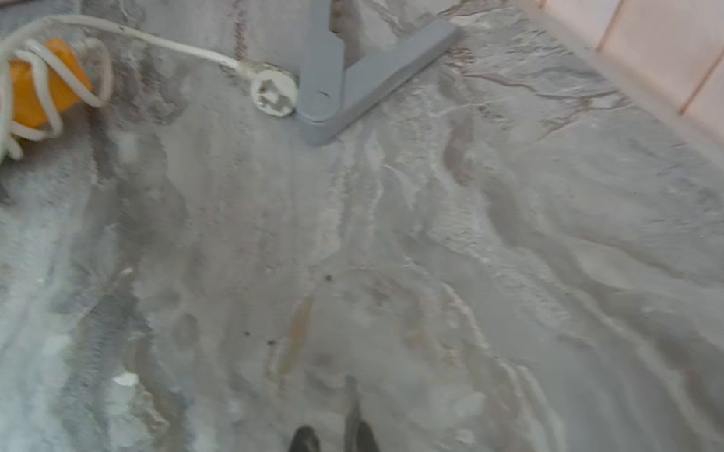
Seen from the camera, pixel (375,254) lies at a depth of 325 mm.
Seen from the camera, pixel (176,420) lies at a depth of 282 mm.
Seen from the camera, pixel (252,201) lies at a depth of 344 mm.
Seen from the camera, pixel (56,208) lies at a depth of 345 mm.
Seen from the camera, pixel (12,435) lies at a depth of 280 mm.
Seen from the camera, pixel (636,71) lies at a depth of 403 mm.
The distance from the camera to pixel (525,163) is 353 mm.
